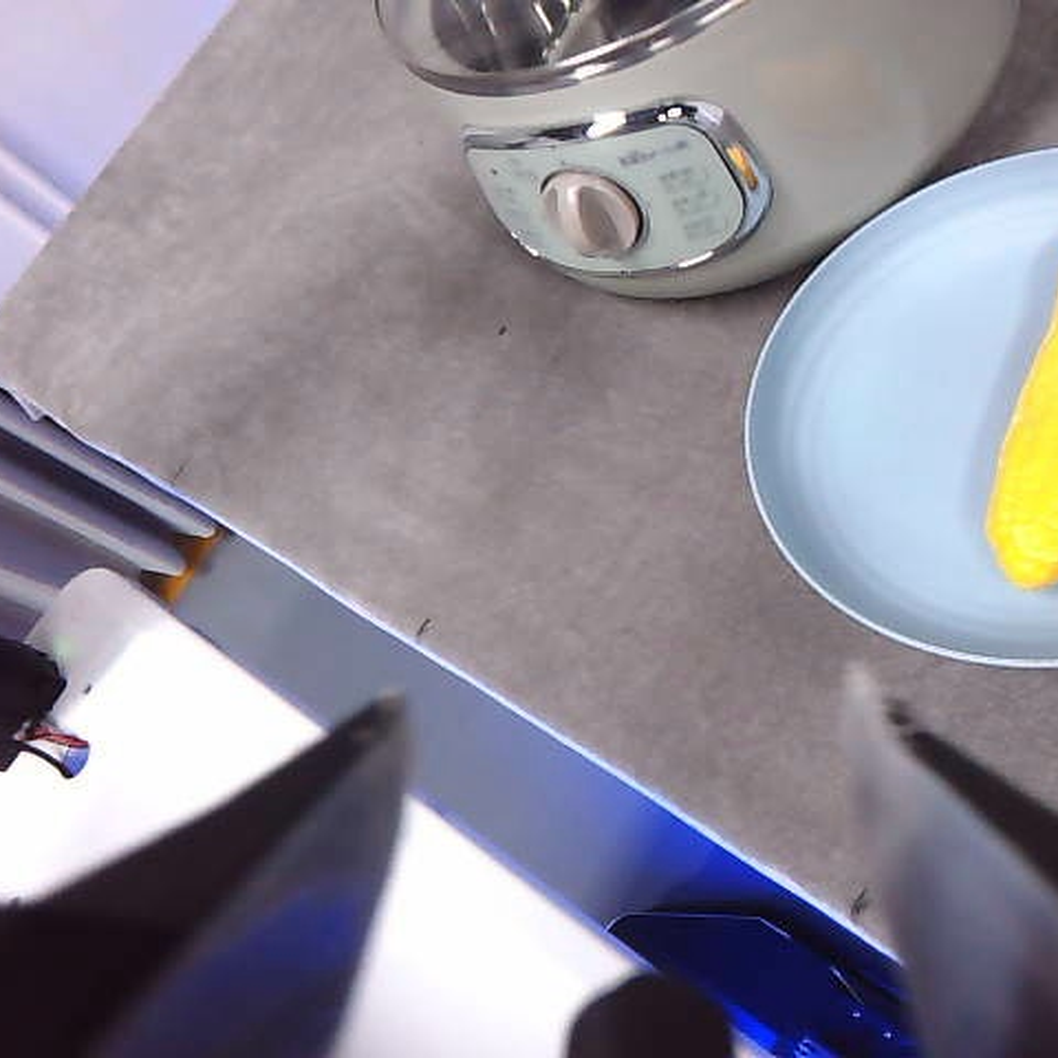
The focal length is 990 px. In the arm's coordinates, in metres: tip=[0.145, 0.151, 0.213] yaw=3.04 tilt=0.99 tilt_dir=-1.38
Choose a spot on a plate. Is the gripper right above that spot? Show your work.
Plate: pixel (898, 353)
Spot straight below the gripper: (909, 950)
Gap right in the picture ≈ 0.028 m
Gap up in the picture ≈ 0.208 m
Picture right, in the arm's axes = (cos(yaw), sin(yaw)) = (cos(3.04), sin(3.04)) = (-0.995, 0.101)
Picture up, in the arm's axes = (-sin(yaw), cos(yaw)) = (-0.101, -0.995)
Move = gap right × picture right + gap up × picture up = 0.028 × (-0.995, 0.101) + 0.208 × (-0.101, -0.995) = (-0.049, -0.204) m
Target = tip + move = (0.145, 0.151) + (-0.049, -0.204) = (0.096, -0.053) m
Length of the move = √((-0.049)² + (-0.204)²) = 0.210 m
Lined up (within 0.02 m)? 0.210 ≥ 0.02, so no
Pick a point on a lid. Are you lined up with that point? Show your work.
Lid: pixel (472, 45)
Spot straight below the gripper: (909, 950)
Gap right in the picture ≈ -0.105 m
Gap up in the picture ≈ 0.326 m
Picture right, in the arm's axes = (cos(yaw), sin(yaw)) = (cos(3.04), sin(3.04)) = (-0.995, 0.101)
Picture up, in the arm's axes = (-sin(yaw), cos(yaw)) = (-0.101, -0.995)
Move = gap right × picture right + gap up × picture up = -0.105 × (-0.995, 0.101) + 0.326 × (-0.101, -0.995) = (0.072, -0.335) m
Target = tip + move = (0.145, 0.151) + (0.072, -0.335) = (0.217, -0.184) m
Length of the move = √(0.072² + (-0.335)²) = 0.343 m
Lined up (within 0.02 m)? 0.343 ≥ 0.02, so no
